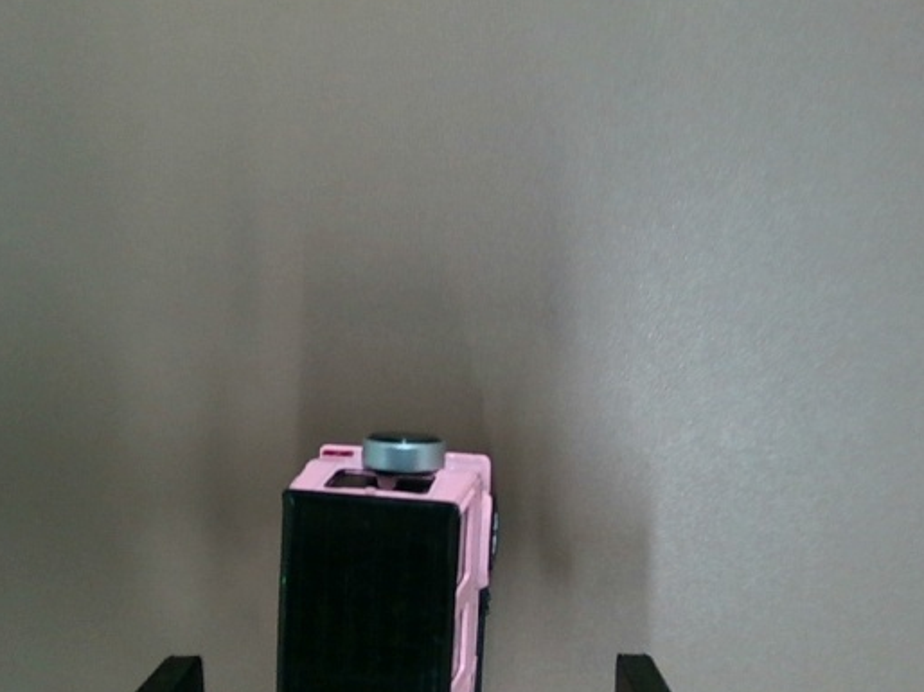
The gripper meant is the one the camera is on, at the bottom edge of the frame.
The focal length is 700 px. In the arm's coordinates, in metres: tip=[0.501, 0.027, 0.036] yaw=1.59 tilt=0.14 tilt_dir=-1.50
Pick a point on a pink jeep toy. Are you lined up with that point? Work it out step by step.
Pink jeep toy: at (387, 518)
Where the gripper would land: (411, 668)
Offset right in the picture ~ -0.002 m
Offset up in the picture ~ 0.039 m
Picture right, in the arm's axes = (cos(yaw), sin(yaw)) = (cos(1.59), sin(1.59)) = (-0.019, 1.000)
Picture up, in the arm's axes = (-sin(yaw), cos(yaw)) = (-1.000, -0.019)
Move = offset right * picture right + offset up * picture up = -0.002 * (-0.019, 1.000) + 0.039 * (-1.000, -0.019) = (-0.039, -0.003) m
Target = tip + move = (0.501, 0.027) + (-0.039, -0.003) = (0.462, 0.024) m
Length of the move = sqrt((-0.039)**2 + (-0.003)**2) = 0.039 m
Lined up (within 0.02 m)? 0.039 >= 0.02, so no
